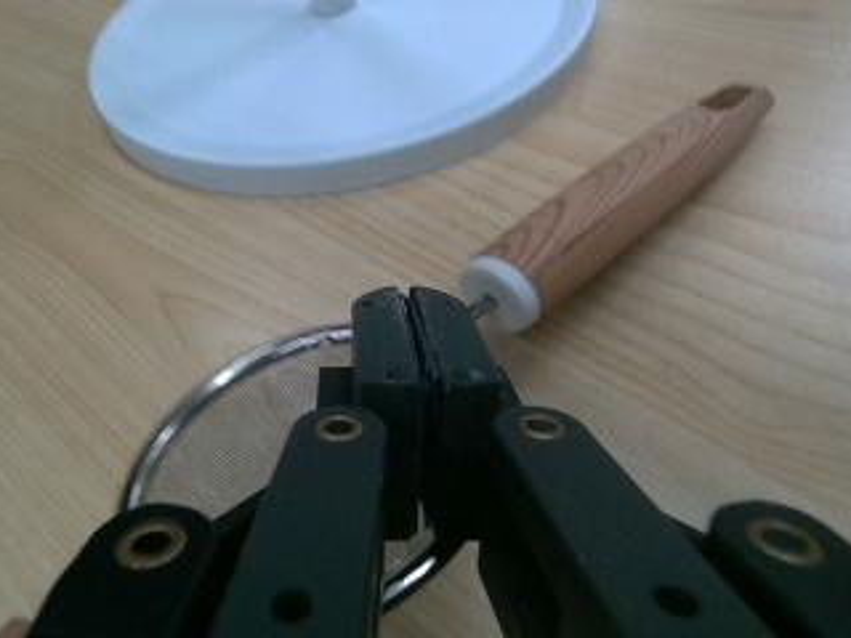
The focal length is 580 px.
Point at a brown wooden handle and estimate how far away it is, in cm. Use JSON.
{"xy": [586, 224], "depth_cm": 13.4}
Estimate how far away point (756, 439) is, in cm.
12.1
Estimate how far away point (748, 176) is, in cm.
16.5
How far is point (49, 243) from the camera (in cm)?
19.2
